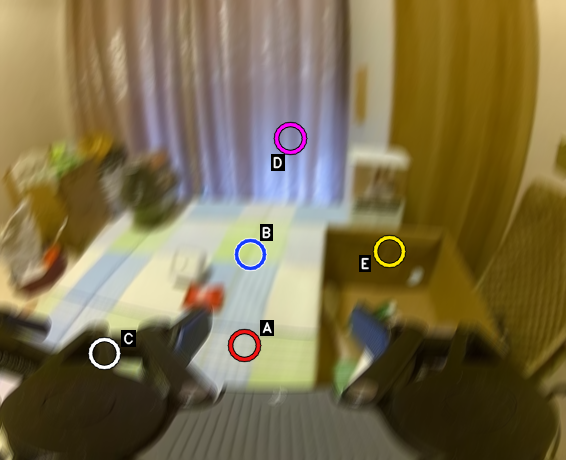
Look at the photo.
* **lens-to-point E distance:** 46cm
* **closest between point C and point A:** point C
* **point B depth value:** 61cm
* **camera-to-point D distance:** 155cm
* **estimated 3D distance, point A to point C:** 38cm
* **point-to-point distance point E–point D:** 123cm
